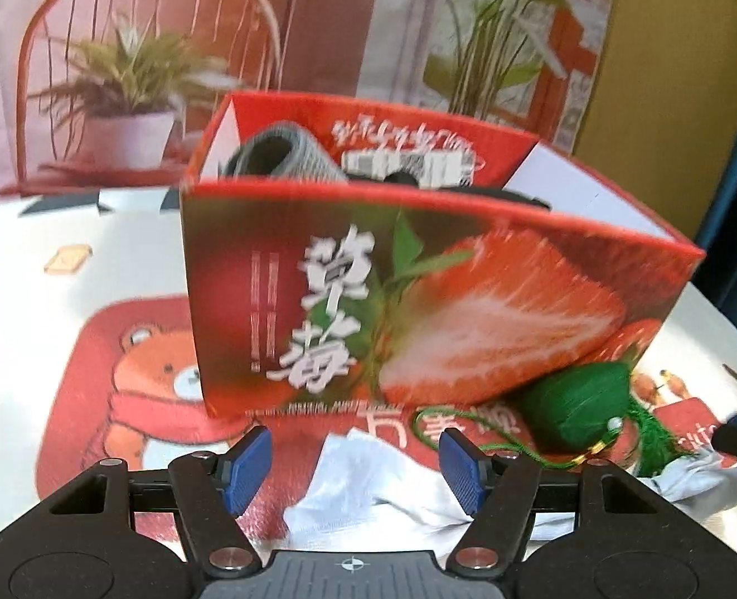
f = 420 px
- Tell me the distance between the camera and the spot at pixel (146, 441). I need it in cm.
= 18.6
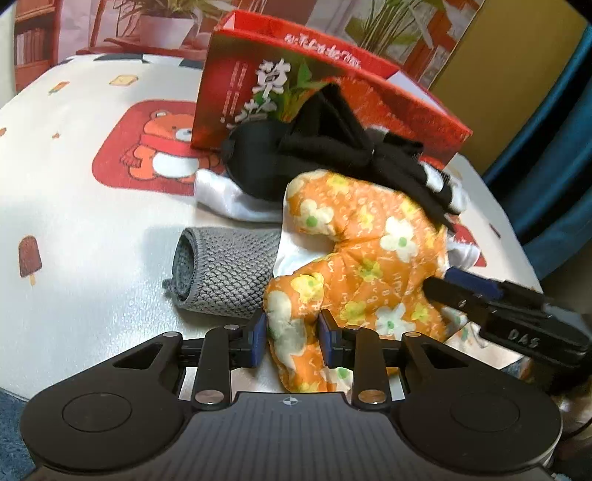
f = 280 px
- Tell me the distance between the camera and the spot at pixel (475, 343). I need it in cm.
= 23.8
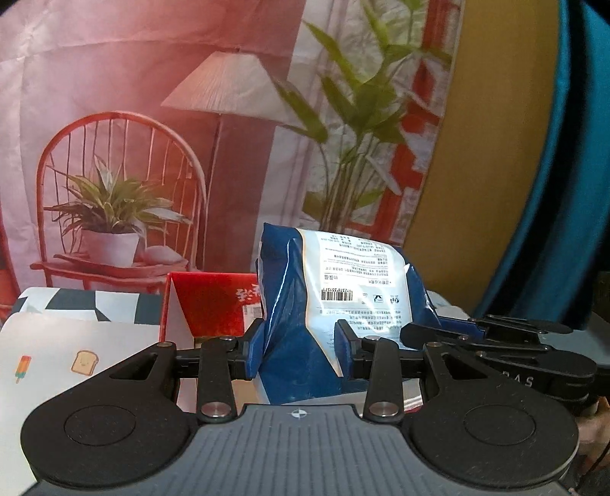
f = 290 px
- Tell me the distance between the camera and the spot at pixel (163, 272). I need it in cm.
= 61.2
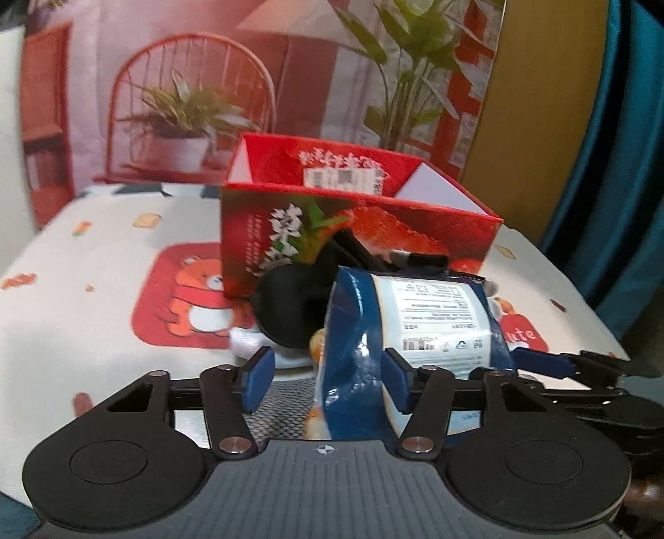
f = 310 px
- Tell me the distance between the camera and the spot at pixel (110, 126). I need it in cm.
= 55.7
